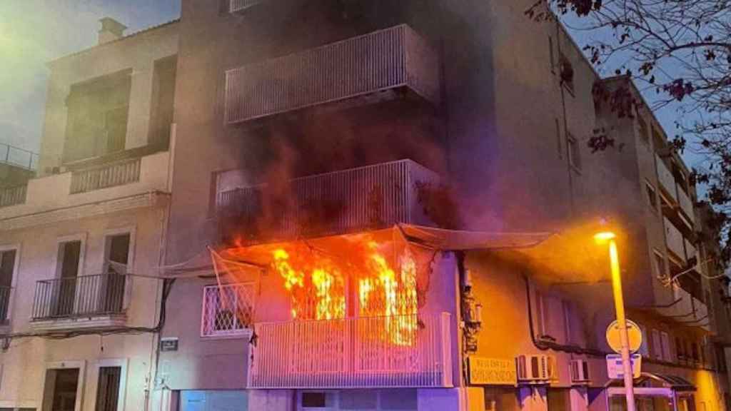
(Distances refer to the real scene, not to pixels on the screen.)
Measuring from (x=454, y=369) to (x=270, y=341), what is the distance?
3984 mm

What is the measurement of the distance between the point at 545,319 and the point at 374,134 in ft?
20.5

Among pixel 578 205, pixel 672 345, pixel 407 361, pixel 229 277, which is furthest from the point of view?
pixel 672 345

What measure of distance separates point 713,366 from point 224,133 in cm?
2850

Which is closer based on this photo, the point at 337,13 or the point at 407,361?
the point at 407,361

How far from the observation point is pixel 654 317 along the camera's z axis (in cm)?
2234

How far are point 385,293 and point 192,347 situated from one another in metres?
5.19

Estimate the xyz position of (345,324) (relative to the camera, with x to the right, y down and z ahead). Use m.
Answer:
(-0.38, 2.31, 12.86)

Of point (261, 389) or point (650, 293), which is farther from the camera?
point (650, 293)

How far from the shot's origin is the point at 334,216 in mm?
13789

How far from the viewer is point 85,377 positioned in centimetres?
1638

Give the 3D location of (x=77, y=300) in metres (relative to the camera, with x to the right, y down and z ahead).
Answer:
(-7.42, 2.46, 17.05)

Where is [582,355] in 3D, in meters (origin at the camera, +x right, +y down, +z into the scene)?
(5.78, 4.00, 17.59)

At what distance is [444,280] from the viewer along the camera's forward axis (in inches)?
498

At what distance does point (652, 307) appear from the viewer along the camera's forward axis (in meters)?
19.9

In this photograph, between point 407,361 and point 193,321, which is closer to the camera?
point 407,361

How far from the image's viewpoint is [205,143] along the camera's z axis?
17.1 m

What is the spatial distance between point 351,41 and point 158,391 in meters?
9.27

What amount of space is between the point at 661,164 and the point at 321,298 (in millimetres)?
17548

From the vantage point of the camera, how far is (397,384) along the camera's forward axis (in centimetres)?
1202

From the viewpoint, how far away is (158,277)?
16125mm

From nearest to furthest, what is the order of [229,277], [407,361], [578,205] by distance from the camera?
[407,361], [229,277], [578,205]

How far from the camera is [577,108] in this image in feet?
65.5
